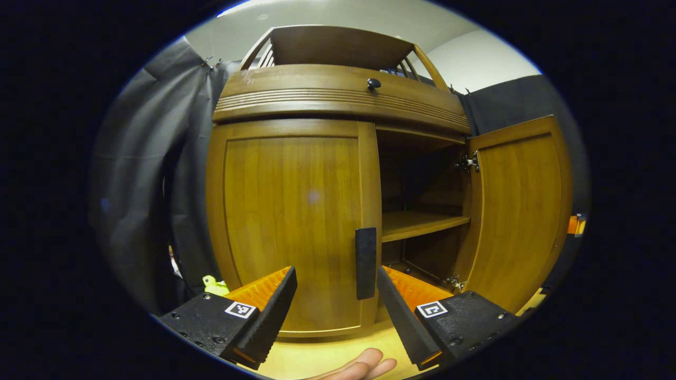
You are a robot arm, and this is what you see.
What distance is the inner shelf located at x=422, y=224 from the camera at? The range from the camera to the inner shelf located at x=422, y=224 is 332 mm.
Could you estimate how far the wooden shoe cabinet located at x=338, y=100 is from the camera? From the lens, the wooden shoe cabinet located at x=338, y=100 is about 240 mm away.
From this vantage point, how far off is the drawer knob located at x=373, y=83? The image puts the drawer knob located at x=373, y=83 at a depth of 235 mm.
distance camera point x=395, y=202 The z-distance from the camera to point x=395, y=202 is 640 mm.
Find the depth of the dark vertical handle located at x=365, y=262. The z-distance from the camera to the dark vertical handle located at x=365, y=262 is 215 mm.
I'd like to know the distance between the inner shelf located at x=422, y=224 and the dark vertical handle located at x=365, y=262. distance from the inner shelf located at x=422, y=224 to the dark vertical handle located at x=365, y=262 is roughly 191 mm
distance camera point x=449, y=145 Point x=449, y=145 has a depth from the camera of 352 mm.
What's the depth to point x=219, y=161? The camera's distance to point x=219, y=161 comes out to 200 mm.
